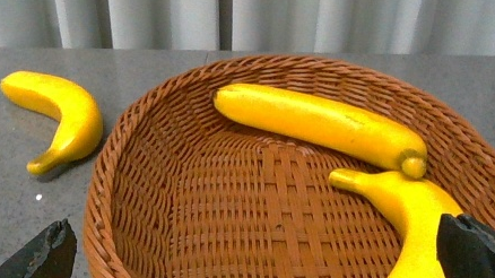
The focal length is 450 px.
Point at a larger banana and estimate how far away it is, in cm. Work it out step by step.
Location: (339, 127)
Edges: (218, 89), (426, 155)
Size in the image = √((426 - 218)² + (155 - 89)²) = 218 px
Physical size ≈ 17.4 cm
Distance from the camera = focal length × physical size / size in the image = 450 × 17.4 / 218 = 35.9 cm
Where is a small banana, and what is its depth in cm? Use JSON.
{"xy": [53, 96], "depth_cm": 44.4}
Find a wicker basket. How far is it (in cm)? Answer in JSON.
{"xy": [236, 266], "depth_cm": 28.1}
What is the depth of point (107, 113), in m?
0.475
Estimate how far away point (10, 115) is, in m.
0.475
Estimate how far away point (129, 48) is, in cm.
65.6
